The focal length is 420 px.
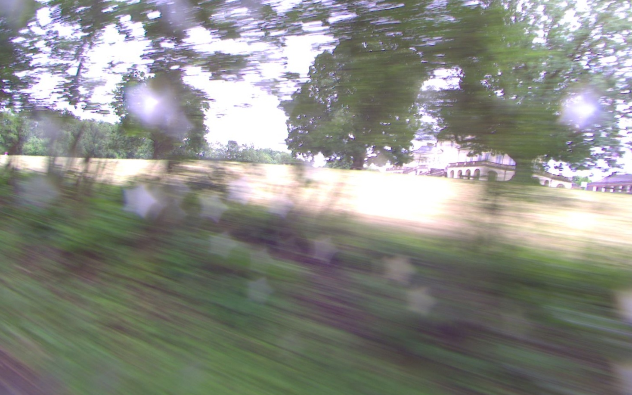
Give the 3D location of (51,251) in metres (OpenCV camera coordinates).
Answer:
(-4.20, 0.83, 6.96)

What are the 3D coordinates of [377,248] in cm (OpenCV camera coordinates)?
(95, 75, 642)

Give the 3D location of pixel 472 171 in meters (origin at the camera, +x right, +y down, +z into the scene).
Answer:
(1.40, -0.22, 3.72)

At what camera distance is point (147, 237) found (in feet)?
21.8

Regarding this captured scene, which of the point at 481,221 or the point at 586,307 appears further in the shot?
the point at 586,307

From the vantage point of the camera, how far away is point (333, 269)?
618 centimetres

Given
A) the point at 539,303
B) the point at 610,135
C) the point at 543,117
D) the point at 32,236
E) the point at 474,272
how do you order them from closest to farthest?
1. the point at 474,272
2. the point at 539,303
3. the point at 543,117
4. the point at 32,236
5. the point at 610,135

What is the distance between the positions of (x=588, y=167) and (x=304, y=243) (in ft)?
151

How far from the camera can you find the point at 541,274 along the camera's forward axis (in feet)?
17.7

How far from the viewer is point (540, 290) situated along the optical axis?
5.13 m

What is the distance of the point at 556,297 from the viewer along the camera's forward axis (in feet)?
14.1

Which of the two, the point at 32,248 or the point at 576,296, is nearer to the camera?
the point at 576,296

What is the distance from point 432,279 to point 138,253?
408cm

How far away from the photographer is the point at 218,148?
300 inches

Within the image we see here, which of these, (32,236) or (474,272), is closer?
(474,272)

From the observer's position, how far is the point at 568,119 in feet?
17.1

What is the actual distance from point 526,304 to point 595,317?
72cm

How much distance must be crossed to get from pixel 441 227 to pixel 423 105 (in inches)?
210

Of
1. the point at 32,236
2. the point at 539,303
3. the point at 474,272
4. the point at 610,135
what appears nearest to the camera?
the point at 474,272

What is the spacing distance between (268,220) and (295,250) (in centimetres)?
100

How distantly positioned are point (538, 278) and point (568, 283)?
574mm

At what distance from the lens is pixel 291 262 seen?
646 cm

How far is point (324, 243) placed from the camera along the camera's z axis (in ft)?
23.6
